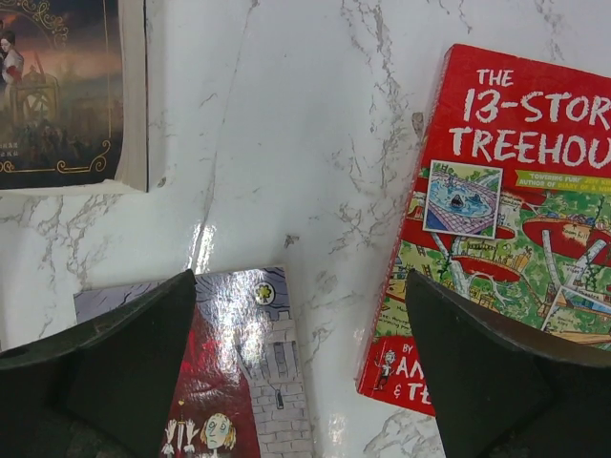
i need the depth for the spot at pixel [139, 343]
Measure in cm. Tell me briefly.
Roughly 10.0 cm from the viewpoint.

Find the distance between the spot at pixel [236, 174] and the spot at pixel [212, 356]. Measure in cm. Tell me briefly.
Straight line: 10.7 cm.

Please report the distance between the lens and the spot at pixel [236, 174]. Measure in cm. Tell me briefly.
Estimated at 22.1 cm.

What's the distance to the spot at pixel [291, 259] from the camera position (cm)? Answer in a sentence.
The depth is 22.0 cm.

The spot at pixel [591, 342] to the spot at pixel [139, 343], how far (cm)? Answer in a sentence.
They're about 22.0 cm apart.

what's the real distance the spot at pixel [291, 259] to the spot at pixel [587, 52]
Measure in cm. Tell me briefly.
Estimated: 20.8 cm.

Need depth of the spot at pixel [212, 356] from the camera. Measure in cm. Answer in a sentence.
I'd estimate 21.3 cm.

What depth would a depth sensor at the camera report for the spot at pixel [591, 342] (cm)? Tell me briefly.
Roughly 19.5 cm.

